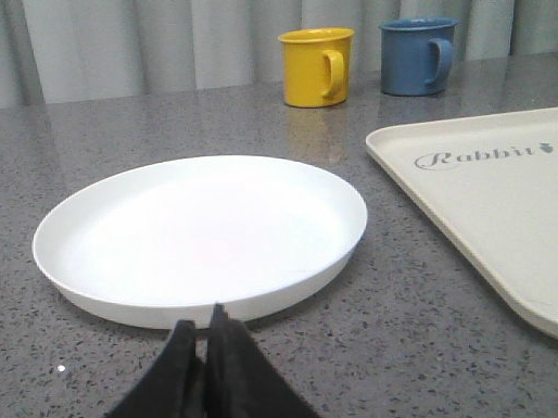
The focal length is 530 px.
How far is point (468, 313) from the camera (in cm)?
23.3
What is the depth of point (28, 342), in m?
0.245
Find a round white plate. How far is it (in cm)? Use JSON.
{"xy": [200, 235], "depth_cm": 32.2}
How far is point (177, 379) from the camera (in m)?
0.091
